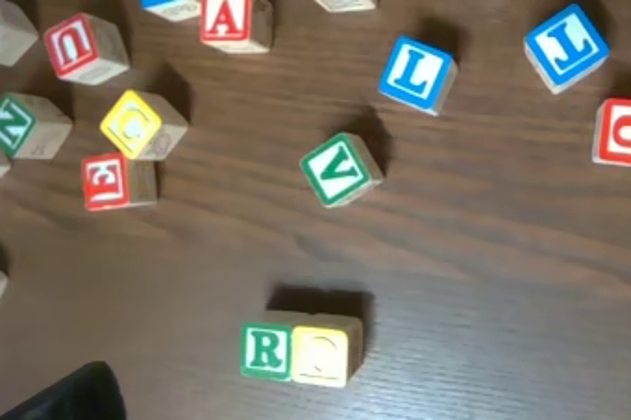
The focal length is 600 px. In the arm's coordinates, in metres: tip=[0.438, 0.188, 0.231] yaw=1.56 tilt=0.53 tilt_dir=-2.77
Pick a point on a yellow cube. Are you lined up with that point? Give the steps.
Yellow cube: pixel (326, 348)
Where the gripper would land: (490, 268)
Gap right in the image ≈ -0.084 m
Gap up in the image ≈ -0.042 m
Image right, in the arm's axes = (cos(yaw), sin(yaw)) = (cos(1.56), sin(1.56)) = (0.011, 1.000)
Image up, in the arm's axes = (-sin(yaw), cos(yaw)) = (-1.000, 0.011)
Move = gap right × image right + gap up × image up = -0.084 × (0.011, 1.000) + (-0.042) × (-1.000, 0.011) = (0.041, -0.084) m
Target = tip + move = (0.438, 0.188) + (0.041, -0.084) = (0.479, 0.104) m
Length of the move = √(0.041² + (-0.084)²) = 0.093 m
Lined up (within 0.02 m)? 0.093 ≥ 0.02, so no
